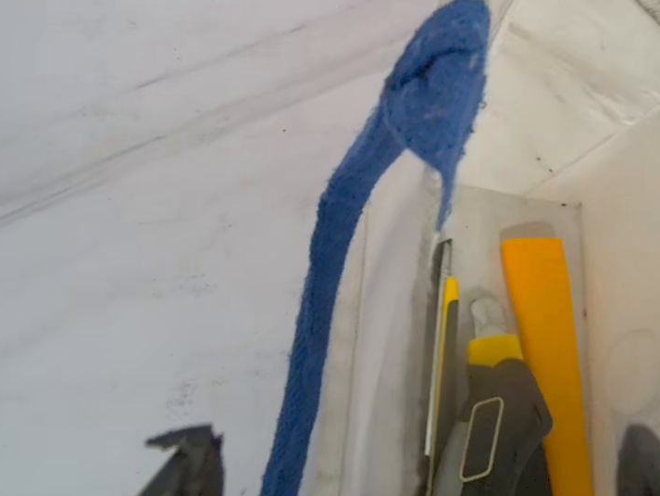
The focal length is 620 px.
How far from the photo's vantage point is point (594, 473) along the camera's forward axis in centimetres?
29.6

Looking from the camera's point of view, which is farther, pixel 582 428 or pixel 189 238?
pixel 189 238

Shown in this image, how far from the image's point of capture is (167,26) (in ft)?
1.21

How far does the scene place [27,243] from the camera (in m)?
0.33

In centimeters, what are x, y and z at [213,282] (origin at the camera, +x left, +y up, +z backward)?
(5.6, -1.3, -33.5)

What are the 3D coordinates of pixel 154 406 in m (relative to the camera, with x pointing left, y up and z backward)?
(0.077, -0.063, -0.320)

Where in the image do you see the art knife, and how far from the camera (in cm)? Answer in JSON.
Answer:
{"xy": [491, 438], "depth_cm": 27.3}

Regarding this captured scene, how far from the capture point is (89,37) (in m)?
0.36

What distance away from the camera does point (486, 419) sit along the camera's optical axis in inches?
10.94

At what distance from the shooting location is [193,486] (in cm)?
9.3

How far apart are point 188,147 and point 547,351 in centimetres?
21.2

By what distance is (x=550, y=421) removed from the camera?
0.875 feet

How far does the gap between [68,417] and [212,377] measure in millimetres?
61

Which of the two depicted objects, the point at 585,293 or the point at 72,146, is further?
the point at 72,146

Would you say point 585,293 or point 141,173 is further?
point 141,173

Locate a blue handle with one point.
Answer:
(334, 264)

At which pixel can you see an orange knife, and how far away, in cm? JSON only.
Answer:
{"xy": [549, 341], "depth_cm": 30.7}

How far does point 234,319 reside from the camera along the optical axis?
331 mm

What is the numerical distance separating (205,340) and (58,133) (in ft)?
0.42

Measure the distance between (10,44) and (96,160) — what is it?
82 mm
